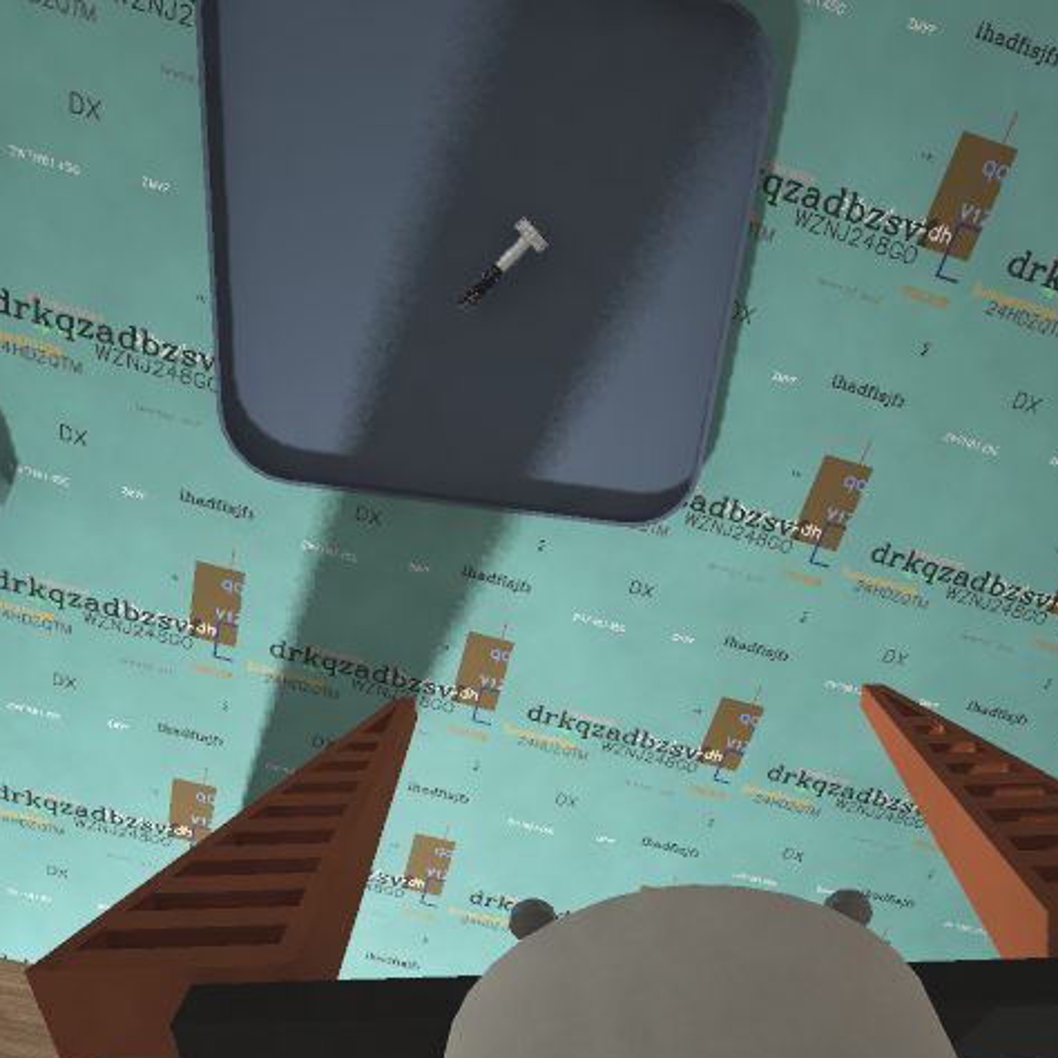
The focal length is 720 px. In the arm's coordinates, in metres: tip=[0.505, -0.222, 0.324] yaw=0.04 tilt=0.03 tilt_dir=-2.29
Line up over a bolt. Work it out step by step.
Bolt: at (505, 262)
Spot straight below the gripper: (609, 414)
Error right in the image ≈ -0.054 m
Error up in the image ≈ 0.085 m
Image right, in the arm's axes = (cos(yaw), sin(yaw)) = (cos(0.04), sin(0.04)) = (0.999, 0.040)
Image up, in the arm's axes = (-sin(yaw), cos(yaw)) = (-0.040, 0.999)
Move = error right · image right + error up · image up = -0.054 · (0.999, 0.040) + 0.085 · (-0.040, 0.999) = (-0.057, 0.083) m
Goal = tip + move = (0.505, -0.222) + (-0.057, 0.083) = (0.448, -0.139) m
Length of the move = √((-0.057)² + 0.083²) = 0.101 m
Lined up before the move (within 0.02 m)? 0.101 ≥ 0.02, so no
